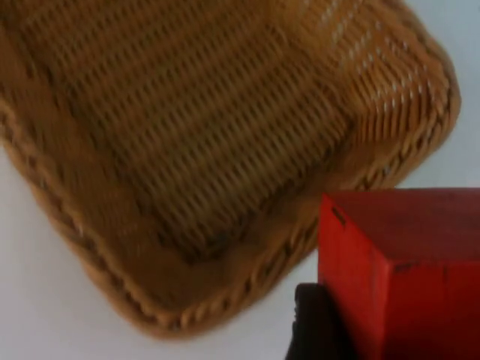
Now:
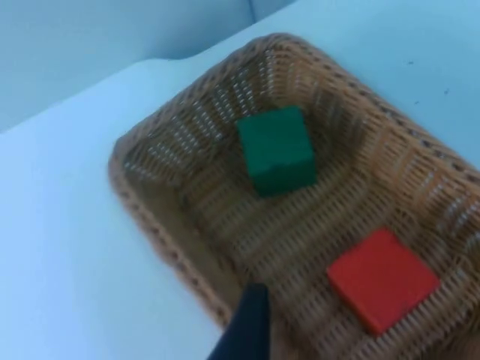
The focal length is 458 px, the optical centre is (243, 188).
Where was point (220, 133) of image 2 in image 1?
out of view
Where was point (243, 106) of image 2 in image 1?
out of view
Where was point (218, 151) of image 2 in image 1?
out of view
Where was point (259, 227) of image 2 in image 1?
[92, 35]
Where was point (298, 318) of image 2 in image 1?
[130, 148]
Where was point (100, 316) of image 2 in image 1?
out of view
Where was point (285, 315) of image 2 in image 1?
[114, 144]
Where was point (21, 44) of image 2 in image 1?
out of view
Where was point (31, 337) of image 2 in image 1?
out of view
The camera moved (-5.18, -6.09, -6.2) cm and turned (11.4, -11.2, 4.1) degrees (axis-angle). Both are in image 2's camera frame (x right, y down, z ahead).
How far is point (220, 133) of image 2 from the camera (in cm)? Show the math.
Same point in image 1: out of view, so can't triangulate
Estimated depth ≈ 40.2 cm
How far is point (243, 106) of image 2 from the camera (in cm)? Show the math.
Same point in image 1: out of view, so can't triangulate
Estimated depth ≈ 40.2 cm
